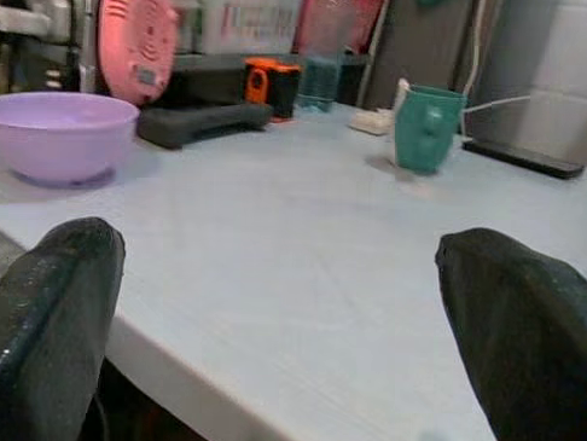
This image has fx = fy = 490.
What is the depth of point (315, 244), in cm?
40.0
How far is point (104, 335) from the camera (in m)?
0.092
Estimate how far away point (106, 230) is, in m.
0.092
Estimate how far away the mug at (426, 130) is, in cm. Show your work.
Real span: about 7.0 cm
Edges: (394, 122), (453, 137)
Span in the image = sqrt((453 - 394)^2 + (137 - 122)^2) = 61 px
Depth = focal length * real span / span in the image = 490 * 7.0 / 61 = 56.2 cm
